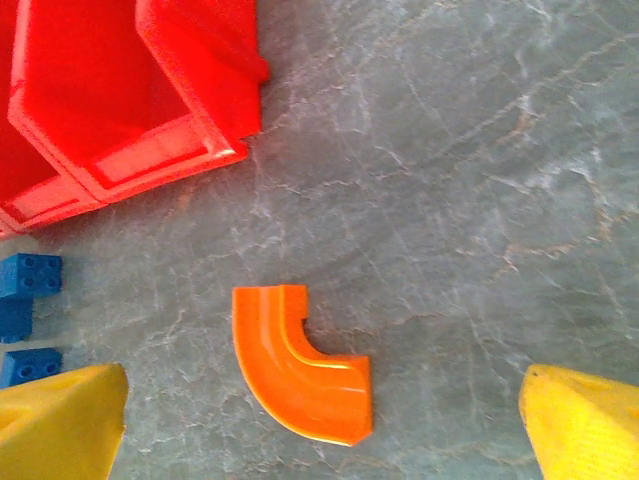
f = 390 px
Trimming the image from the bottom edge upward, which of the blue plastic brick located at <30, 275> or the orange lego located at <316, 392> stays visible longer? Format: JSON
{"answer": "the blue plastic brick"}
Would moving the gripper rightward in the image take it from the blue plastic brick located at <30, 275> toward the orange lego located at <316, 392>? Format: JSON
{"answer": "yes"}
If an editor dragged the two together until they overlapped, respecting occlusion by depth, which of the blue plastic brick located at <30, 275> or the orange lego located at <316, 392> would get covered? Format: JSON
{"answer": "the blue plastic brick"}
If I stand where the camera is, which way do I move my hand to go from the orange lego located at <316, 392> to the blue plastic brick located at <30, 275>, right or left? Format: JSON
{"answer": "left"}
